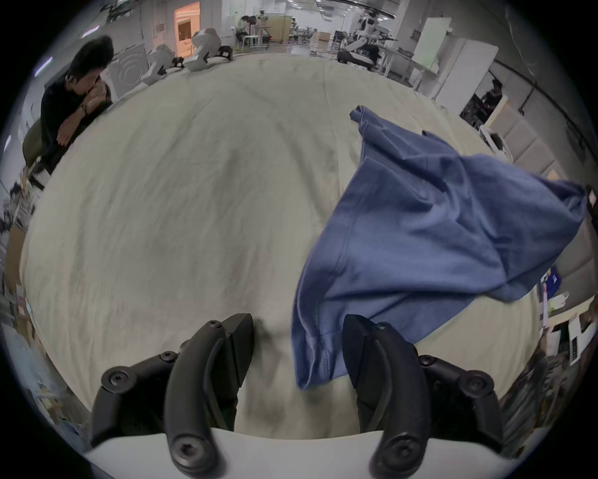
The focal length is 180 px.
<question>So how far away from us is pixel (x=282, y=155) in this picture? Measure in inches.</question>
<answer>6.0 inches</answer>
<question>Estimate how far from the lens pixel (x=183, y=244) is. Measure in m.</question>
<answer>0.108 meters</answer>
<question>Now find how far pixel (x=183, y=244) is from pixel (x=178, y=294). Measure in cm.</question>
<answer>3.5 centimeters</answer>
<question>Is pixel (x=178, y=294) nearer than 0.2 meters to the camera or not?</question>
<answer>yes</answer>
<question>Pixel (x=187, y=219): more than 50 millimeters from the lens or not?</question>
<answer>yes</answer>
